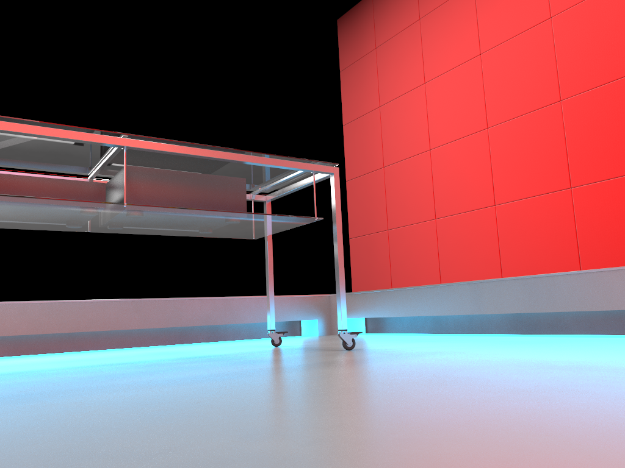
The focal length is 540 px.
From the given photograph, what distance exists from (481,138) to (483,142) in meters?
0.04

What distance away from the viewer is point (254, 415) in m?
0.75

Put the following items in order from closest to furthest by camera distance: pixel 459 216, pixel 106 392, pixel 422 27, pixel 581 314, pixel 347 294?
pixel 106 392 < pixel 581 314 < pixel 347 294 < pixel 459 216 < pixel 422 27

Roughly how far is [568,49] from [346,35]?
7.22 feet

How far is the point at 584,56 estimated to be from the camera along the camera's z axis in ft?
9.57

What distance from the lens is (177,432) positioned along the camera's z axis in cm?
66

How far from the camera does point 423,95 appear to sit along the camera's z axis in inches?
154

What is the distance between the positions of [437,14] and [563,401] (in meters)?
3.61

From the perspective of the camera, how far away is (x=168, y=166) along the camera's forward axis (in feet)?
6.38

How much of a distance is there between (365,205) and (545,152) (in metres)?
1.63

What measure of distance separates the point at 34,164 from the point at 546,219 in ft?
8.47

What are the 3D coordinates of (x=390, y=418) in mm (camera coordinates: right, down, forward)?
(98, 234, 685)

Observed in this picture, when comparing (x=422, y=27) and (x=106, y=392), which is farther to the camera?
(x=422, y=27)

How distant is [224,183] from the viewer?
1.93 m

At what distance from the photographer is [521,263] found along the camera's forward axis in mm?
3184

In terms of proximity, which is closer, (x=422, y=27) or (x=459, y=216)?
(x=459, y=216)

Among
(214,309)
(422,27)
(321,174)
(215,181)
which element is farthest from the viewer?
(422,27)

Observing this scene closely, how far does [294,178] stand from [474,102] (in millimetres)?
1854

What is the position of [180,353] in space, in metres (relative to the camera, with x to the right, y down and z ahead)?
(-0.54, 0.49, 2.20)

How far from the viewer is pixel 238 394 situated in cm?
96

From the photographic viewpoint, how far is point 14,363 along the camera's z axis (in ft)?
6.76

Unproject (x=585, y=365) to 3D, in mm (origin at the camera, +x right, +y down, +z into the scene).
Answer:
(586, 282, 1160)

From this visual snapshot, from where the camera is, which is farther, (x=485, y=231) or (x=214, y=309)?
(x=485, y=231)
